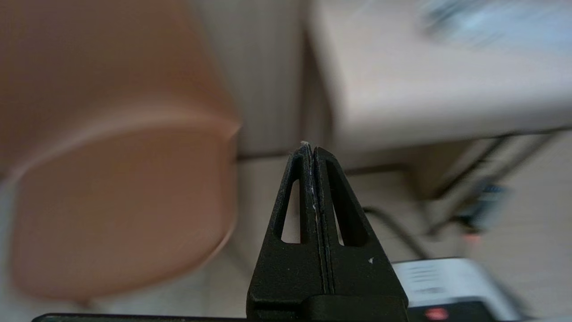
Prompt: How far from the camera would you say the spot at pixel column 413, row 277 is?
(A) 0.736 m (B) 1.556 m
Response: A

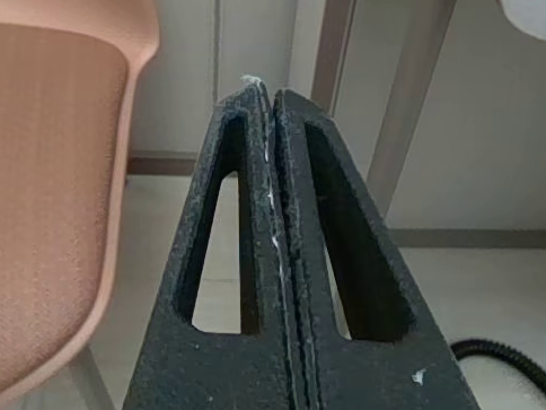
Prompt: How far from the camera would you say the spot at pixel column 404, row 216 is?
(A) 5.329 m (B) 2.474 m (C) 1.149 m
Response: C

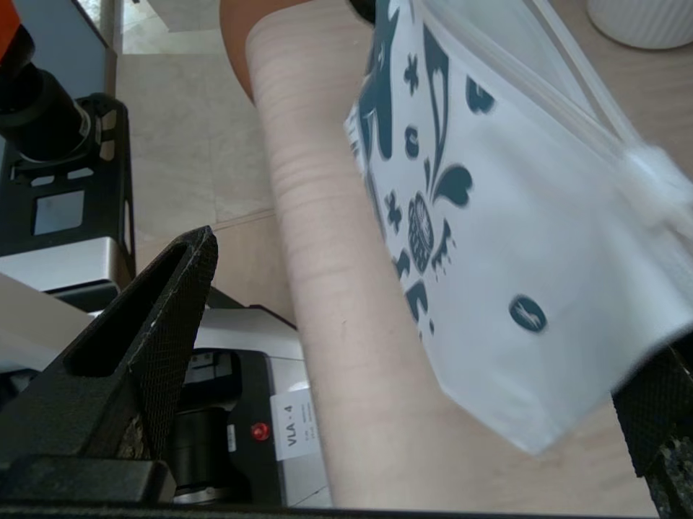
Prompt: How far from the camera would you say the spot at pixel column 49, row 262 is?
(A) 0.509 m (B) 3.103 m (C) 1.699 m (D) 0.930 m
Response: A

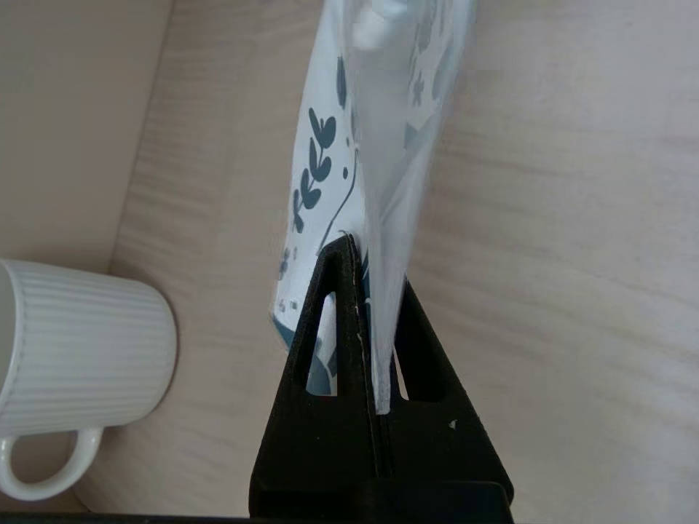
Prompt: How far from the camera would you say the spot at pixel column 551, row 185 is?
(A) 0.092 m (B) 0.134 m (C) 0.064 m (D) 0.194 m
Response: D

